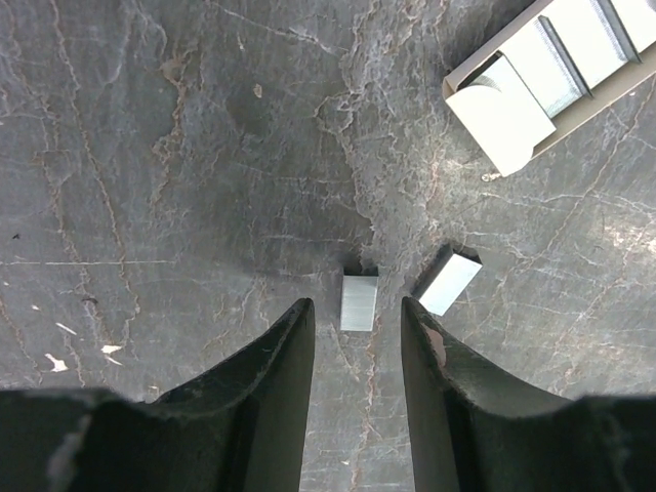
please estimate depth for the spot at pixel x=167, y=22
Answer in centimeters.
About 11.5 cm
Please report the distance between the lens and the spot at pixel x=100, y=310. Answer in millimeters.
About 170 mm
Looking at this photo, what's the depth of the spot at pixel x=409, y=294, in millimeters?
About 164 mm
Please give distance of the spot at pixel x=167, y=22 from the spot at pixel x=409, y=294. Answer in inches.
About 4.5 in
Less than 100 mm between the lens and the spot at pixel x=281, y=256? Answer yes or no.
No
